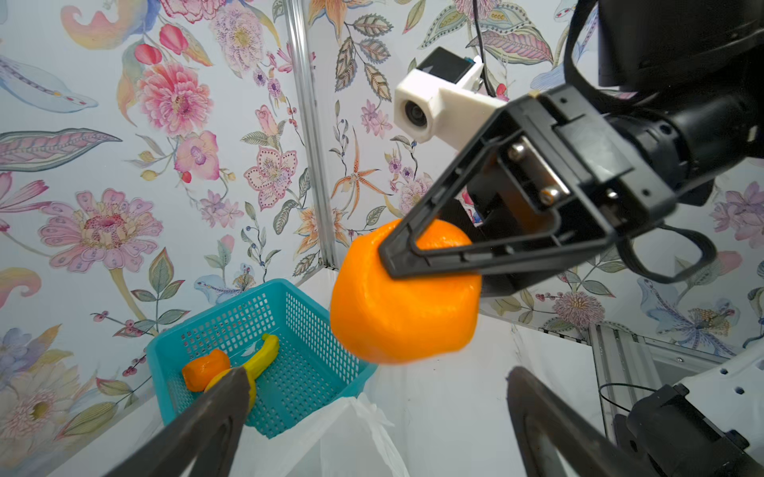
In image space, the end effector points at the round orange near (x=396, y=314) after moving up.
Along the camera's viewing axis, the round orange near (x=396, y=314) is 4 in out.
